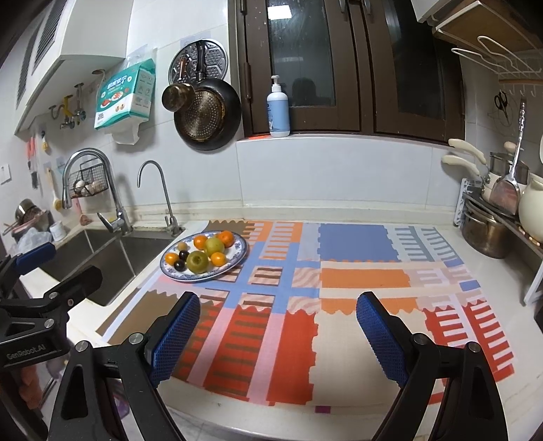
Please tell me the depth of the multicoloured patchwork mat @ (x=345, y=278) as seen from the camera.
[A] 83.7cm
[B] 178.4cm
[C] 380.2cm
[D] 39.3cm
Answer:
[D] 39.3cm
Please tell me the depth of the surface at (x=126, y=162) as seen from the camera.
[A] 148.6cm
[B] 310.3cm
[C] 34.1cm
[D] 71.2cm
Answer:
[D] 71.2cm
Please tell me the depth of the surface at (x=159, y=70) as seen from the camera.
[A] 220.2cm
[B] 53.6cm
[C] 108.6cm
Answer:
[B] 53.6cm
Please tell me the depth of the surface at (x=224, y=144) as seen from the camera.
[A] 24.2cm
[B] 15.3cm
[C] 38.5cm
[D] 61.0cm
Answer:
[D] 61.0cm
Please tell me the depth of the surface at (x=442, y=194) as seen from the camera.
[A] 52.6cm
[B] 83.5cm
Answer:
[A] 52.6cm
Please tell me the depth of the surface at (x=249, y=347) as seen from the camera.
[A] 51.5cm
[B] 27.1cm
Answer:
[B] 27.1cm
